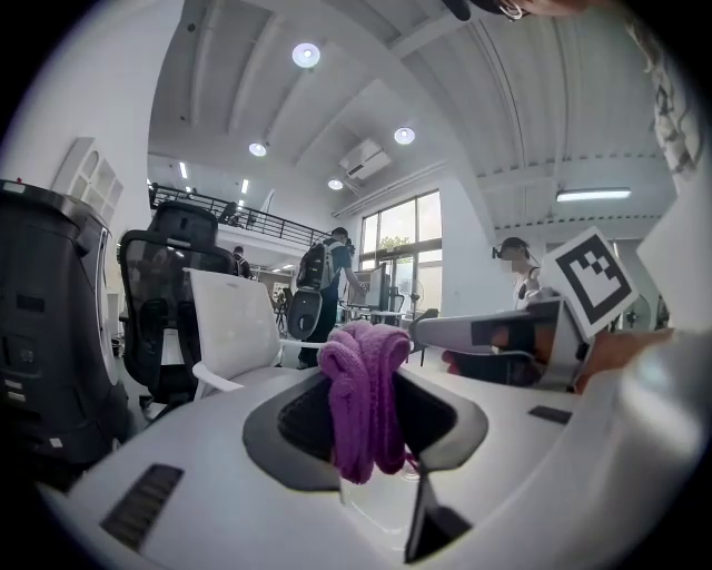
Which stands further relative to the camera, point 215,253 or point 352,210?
point 352,210

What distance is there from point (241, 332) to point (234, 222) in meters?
5.70

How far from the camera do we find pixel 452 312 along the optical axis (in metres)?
3.73

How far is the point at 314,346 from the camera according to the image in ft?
2.83

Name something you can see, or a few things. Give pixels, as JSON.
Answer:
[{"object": "cloth", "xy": [363, 377]}]

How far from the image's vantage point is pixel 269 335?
779mm

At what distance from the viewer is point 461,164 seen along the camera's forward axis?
1.42 meters

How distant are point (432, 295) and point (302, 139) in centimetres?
619.0

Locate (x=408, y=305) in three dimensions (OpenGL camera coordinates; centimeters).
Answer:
(133.0, -54.6, -433.0)

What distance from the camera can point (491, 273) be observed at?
3161 millimetres

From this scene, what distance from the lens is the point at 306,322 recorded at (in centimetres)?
142.8

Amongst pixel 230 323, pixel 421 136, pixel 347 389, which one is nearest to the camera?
pixel 347 389

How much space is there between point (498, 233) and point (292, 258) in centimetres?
638.0

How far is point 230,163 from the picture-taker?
391.9 cm

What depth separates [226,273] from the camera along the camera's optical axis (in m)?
0.65

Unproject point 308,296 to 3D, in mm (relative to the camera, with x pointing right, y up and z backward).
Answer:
(-444, -104, -1461)

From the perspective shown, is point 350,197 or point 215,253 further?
point 350,197

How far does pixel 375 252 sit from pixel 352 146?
3690 mm
